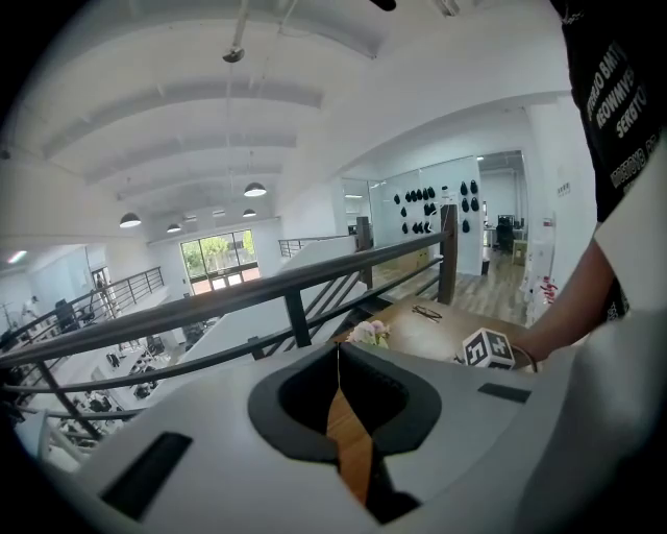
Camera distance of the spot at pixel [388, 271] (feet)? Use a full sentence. Relative to the camera, the spot at pixel [388, 271] sits at a depth of 12.4 ft.
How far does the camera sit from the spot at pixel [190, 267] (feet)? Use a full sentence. The range from the camera to the spot at pixel [190, 267] is 17.2 ft.
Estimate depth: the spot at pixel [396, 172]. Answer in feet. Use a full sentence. In camera coordinates, the spot at pixel [396, 172] has a depth of 11.4 ft.
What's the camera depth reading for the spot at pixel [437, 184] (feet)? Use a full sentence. The range from the camera to the spot at pixel [437, 184] is 9.4 ft.
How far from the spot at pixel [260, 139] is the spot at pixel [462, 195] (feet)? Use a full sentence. A straight line from the spot at pixel [462, 195] to the spot at pixel [260, 139] would be 15.7 ft long.
